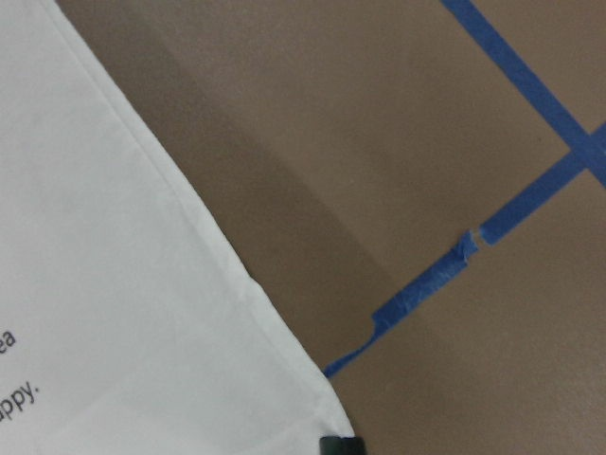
The surface at (x=556, y=31) is at a depth of 19.4 cm.
In camera coordinates, the surface at (x=132, y=331) has a depth of 19.1 cm.
Measured in 3D, the distance from the surface at (x=556, y=31) to the surface at (x=313, y=61) is 10.8 cm.
The surface at (x=222, y=398) has a depth from the camera of 18.2 cm.
